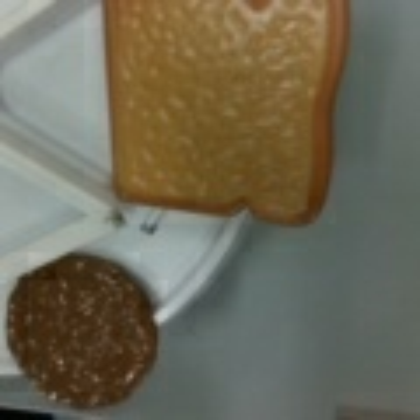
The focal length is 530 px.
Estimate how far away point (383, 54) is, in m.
0.269
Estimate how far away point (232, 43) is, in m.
0.172
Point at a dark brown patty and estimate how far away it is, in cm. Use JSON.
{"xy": [82, 327], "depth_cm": 23.8}
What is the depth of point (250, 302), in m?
0.330
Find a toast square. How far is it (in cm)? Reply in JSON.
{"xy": [222, 106], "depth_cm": 18.1}
